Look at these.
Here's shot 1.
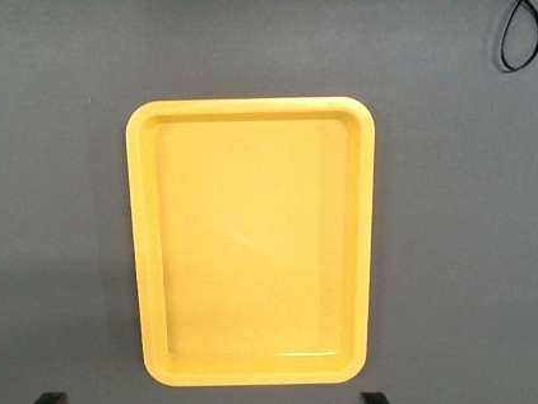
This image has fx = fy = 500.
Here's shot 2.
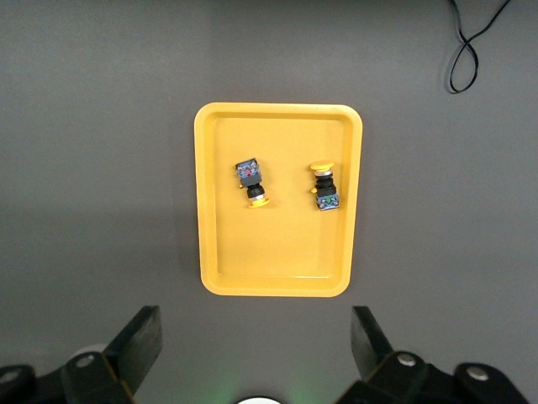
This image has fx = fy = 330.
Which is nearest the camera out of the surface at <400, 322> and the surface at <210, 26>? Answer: The surface at <210, 26> is the nearer one.
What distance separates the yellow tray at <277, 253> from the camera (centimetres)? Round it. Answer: 60cm or so.
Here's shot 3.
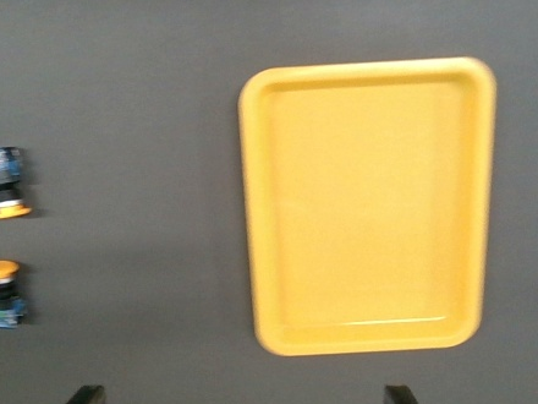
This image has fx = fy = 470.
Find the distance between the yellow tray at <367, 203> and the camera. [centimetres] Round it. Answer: About 56cm from the camera.
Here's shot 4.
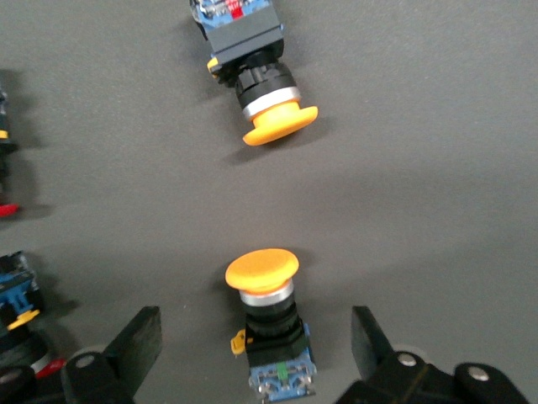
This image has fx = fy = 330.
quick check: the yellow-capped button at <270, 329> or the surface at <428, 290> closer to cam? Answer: The yellow-capped button at <270, 329>.
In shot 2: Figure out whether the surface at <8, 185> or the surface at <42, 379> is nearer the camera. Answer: The surface at <42, 379> is closer.
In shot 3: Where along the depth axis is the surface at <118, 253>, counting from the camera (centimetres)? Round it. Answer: It's 58cm away.
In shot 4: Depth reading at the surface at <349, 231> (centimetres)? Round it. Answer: Looks like 19cm.
